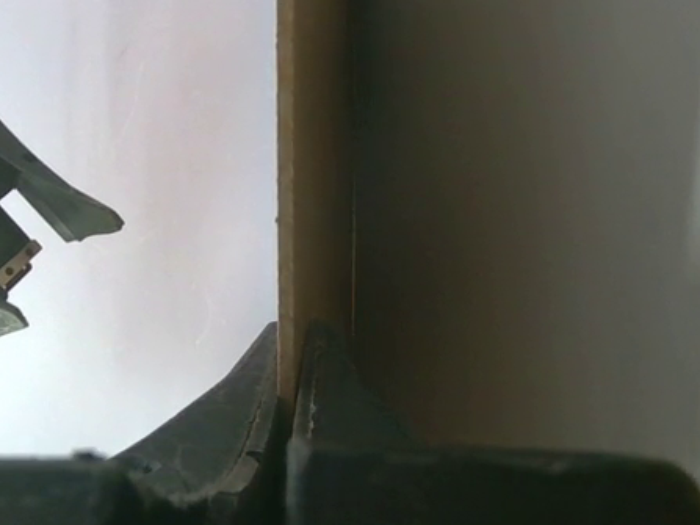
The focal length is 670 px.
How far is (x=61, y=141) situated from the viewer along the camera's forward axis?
31.13 inches

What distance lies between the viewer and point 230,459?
0.246 ft

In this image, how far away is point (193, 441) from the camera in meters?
0.081

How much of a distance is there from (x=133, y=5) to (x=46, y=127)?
17.8 cm

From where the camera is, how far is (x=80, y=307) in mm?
863

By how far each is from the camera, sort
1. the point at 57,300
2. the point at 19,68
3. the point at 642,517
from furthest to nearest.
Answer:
the point at 57,300, the point at 19,68, the point at 642,517

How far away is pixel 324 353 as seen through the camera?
11.7 cm

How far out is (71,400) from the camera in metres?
0.901

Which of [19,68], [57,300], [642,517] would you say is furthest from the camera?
[57,300]

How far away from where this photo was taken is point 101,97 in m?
0.784

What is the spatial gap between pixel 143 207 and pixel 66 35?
0.220 metres

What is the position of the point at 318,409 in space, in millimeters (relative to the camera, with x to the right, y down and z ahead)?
(-4, 20, 93)

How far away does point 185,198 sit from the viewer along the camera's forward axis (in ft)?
2.774

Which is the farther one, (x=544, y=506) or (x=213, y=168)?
(x=213, y=168)

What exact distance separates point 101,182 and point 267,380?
2.553ft

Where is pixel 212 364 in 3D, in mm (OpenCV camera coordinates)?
(-193, 141, 929)

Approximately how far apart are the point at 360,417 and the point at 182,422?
24mm

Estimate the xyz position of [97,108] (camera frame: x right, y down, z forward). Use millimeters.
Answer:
(-302, -184, 787)

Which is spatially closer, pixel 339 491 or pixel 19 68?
pixel 339 491

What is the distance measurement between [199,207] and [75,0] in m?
0.279

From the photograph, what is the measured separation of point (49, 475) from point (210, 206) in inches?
33.20

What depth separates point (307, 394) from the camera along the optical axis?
9.9 centimetres

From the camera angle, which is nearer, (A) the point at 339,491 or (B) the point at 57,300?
(A) the point at 339,491
